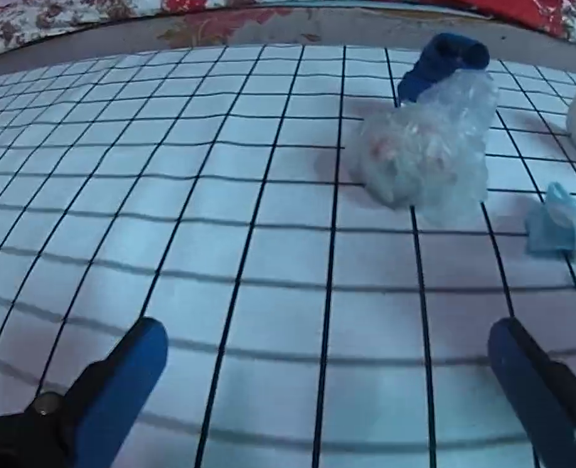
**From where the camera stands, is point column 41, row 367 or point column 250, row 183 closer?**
Point column 41, row 367

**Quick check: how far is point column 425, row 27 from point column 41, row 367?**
About 49.7cm

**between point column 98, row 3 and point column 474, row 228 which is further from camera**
Point column 98, row 3

